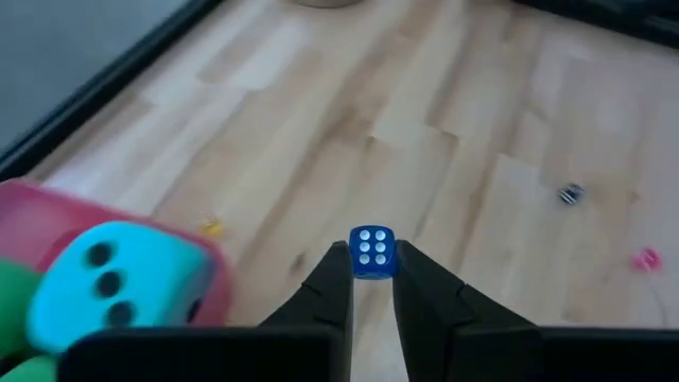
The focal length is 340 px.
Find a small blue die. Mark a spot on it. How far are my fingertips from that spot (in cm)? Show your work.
Where the fingertips would meet: pixel (374, 254), depth ≈ 11.0 cm
Small blue die: pixel (370, 250), depth ≈ 10.1 cm
Ahead = object depth - fingertip depth = 10.1 - 11.0 = -0.9 cm
Right of the fingertips ≈ -0.2 cm
Down from the fingertips ≈ -0.2 cm
Distance = sqrt(ahead^2 + right^2 + down^2) = sqrt((-0.9)^2 + (-0.2)^2 + (-0.2)^2) = 0.9 cm
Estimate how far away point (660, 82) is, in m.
0.42
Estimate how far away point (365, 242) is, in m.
0.10
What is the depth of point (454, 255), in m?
0.30
